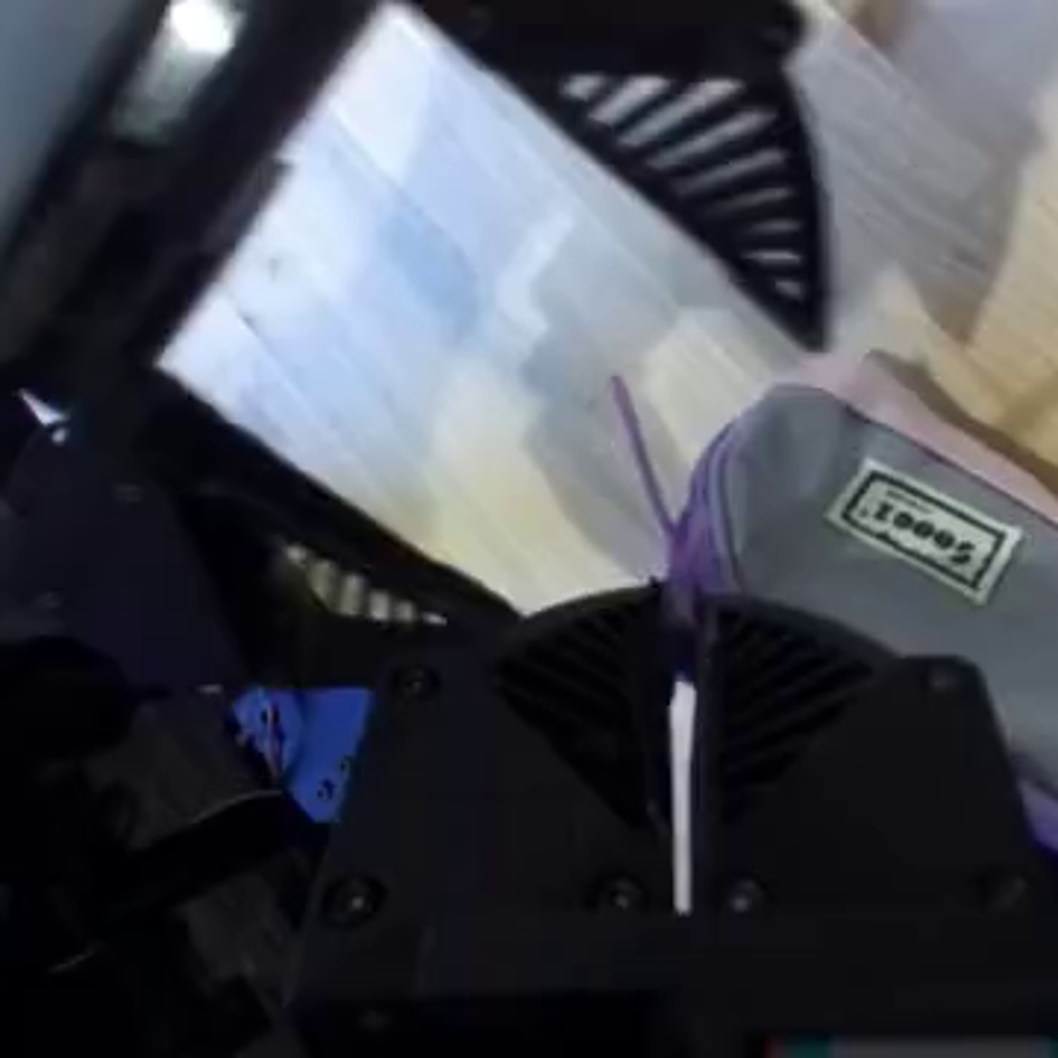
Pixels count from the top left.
Question: What's the span of the small label along its longest direction?
[1] 25 millimeters [2] 39 millimeters
Answer: [2] 39 millimeters

Question: Range to the small label?
[1] 591 millimeters [2] 240 millimeters [3] 927 millimeters [4] 377 millimeters
Answer: [2] 240 millimeters

